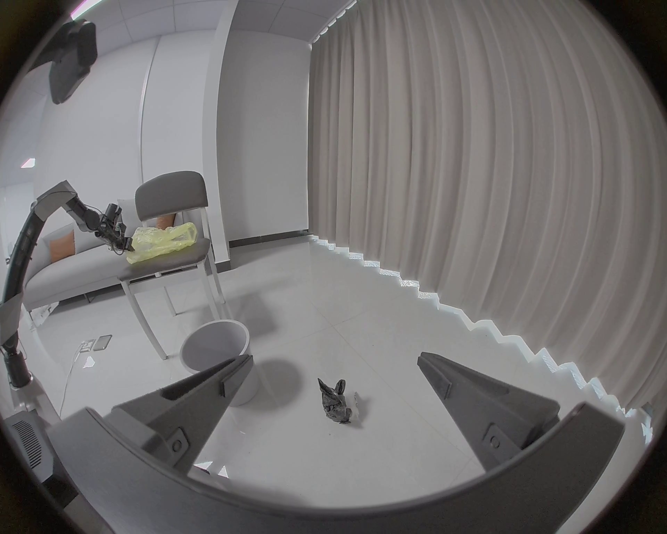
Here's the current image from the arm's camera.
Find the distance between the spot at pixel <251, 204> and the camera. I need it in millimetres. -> That's 2006 mm.
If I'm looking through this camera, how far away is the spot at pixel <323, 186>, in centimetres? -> The spot at pixel <323, 186> sits about 197.0 cm away.
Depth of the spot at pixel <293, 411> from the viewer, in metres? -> The spot at pixel <293, 411> sits about 0.495 m away.
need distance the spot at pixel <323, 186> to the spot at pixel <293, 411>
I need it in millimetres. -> 2042 mm or so.
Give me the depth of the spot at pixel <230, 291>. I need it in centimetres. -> The camera is 116.2 cm from the spot at pixel <230, 291>.
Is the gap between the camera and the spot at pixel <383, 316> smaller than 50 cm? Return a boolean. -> False
